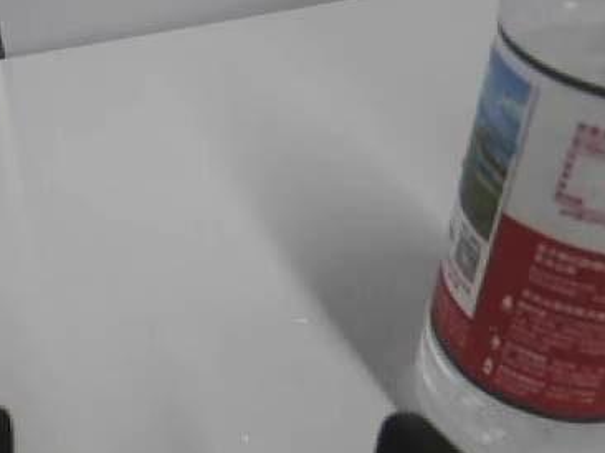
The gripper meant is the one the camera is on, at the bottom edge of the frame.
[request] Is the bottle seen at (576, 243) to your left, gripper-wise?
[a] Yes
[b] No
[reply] b
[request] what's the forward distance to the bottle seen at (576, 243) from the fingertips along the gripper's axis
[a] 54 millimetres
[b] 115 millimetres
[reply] a
